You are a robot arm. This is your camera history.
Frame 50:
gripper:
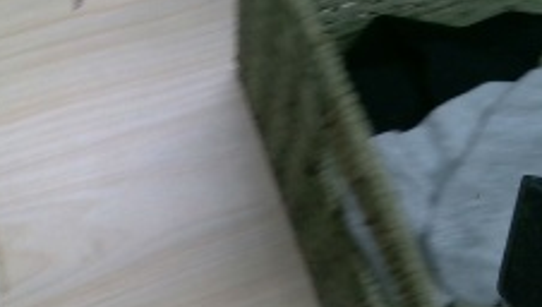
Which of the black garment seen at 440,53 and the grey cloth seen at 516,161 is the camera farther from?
The black garment.
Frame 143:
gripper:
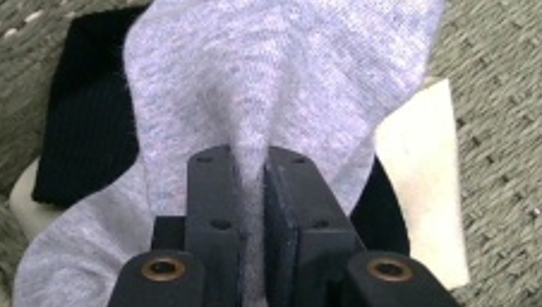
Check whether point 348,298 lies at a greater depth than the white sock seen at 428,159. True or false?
False.
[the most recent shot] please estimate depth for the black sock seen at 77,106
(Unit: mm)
195 mm.
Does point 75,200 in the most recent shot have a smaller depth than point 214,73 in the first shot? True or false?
True.
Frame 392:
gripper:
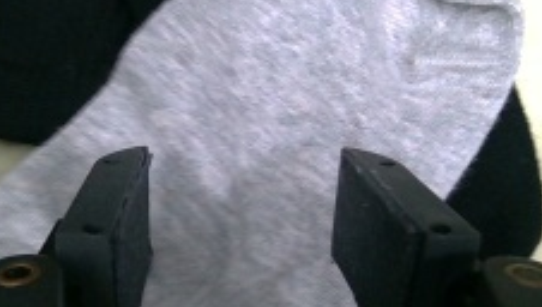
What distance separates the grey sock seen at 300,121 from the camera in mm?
120 mm.
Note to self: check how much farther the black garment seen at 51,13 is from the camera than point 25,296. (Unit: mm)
56 mm.
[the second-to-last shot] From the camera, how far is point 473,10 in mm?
248 mm.
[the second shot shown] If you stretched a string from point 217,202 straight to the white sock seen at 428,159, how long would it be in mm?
142 mm.
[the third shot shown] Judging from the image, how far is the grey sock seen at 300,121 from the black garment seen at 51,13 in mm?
63 mm.
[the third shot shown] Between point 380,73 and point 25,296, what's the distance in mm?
91 mm.
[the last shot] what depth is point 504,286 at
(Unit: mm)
71 mm.
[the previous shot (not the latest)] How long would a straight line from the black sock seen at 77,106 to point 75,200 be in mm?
37 mm.
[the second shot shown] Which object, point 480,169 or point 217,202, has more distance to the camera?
Point 480,169.
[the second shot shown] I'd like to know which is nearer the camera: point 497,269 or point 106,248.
Point 106,248.
